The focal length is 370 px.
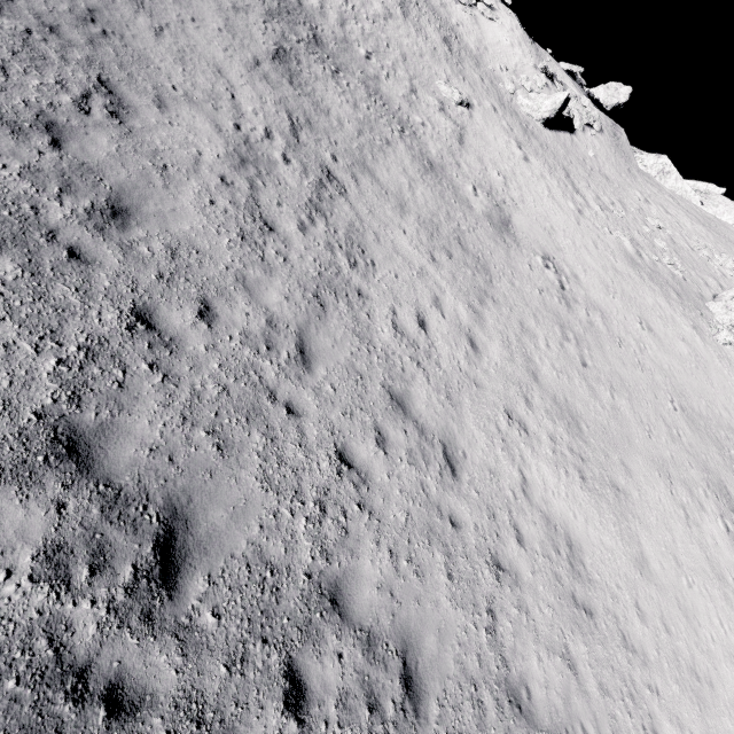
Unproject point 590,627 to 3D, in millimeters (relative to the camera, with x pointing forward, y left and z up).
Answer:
(8266, -5024, -5876)

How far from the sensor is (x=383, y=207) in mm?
12453

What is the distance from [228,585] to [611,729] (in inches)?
327

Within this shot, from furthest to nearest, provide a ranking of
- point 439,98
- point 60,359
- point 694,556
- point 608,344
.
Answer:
point 439,98
point 608,344
point 694,556
point 60,359

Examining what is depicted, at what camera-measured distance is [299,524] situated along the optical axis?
5.77 meters

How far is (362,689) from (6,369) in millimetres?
6292

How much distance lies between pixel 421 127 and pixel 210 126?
11607 millimetres

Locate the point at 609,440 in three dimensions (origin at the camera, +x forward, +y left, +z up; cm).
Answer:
(1215, -803, -245)

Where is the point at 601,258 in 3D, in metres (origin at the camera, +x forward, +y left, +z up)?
(19.83, -12.67, 5.86)

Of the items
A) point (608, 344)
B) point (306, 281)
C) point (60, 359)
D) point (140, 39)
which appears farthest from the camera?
point (608, 344)

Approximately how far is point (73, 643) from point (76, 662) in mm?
167

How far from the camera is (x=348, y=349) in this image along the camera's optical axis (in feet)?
27.2

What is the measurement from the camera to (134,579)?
426 centimetres

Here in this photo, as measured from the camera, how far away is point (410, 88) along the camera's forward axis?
18.7 m

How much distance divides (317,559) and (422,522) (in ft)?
7.84

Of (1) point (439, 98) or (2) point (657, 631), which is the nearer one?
(2) point (657, 631)

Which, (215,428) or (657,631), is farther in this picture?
(657,631)

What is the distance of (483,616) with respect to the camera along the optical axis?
695 centimetres

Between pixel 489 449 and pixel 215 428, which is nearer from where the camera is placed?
pixel 215 428

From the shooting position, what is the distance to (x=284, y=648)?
4.86 metres

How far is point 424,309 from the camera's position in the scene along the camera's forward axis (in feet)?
35.5

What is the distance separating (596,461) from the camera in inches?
448

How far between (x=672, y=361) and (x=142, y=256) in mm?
21167
